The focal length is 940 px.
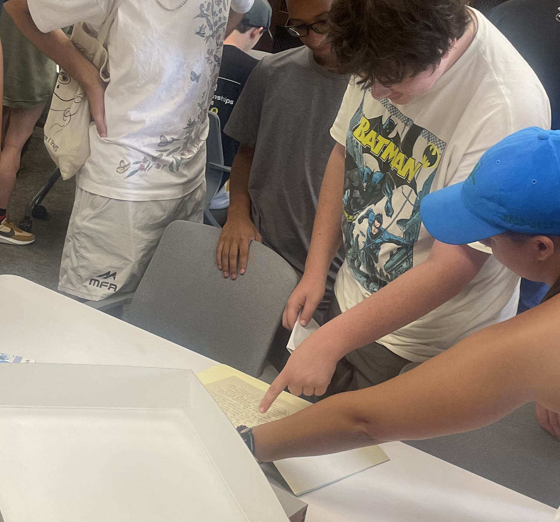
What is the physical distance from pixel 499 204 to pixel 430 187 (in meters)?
0.47

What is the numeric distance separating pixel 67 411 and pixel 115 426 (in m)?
0.07

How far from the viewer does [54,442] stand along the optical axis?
3.94ft

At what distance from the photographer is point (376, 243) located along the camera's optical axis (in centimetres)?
179

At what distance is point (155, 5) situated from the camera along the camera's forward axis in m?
2.10

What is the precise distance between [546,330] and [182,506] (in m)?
0.49

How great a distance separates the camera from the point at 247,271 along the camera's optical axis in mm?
2121

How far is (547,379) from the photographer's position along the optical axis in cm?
115

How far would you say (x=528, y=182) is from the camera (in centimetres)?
120

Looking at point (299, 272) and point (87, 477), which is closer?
point (87, 477)

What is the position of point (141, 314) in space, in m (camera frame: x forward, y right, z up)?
(2.17, -0.32, -0.13)

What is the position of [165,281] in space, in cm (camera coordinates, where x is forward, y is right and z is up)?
(217, -27, -5)

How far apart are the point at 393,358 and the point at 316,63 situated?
81 centimetres

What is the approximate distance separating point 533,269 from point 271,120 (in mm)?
1165

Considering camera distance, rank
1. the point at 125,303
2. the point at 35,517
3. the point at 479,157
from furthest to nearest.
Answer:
1. the point at 125,303
2. the point at 479,157
3. the point at 35,517

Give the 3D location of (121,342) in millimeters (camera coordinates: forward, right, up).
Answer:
(1729, -296, -152)

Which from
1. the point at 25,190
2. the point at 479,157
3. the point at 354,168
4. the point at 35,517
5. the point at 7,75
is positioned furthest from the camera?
the point at 25,190

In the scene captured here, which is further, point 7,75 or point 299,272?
point 7,75

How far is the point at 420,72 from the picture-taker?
62.8 inches

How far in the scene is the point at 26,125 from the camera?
4.15 meters

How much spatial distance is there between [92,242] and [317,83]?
0.67m

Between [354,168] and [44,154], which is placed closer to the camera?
[354,168]

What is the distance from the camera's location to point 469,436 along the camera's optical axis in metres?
1.82
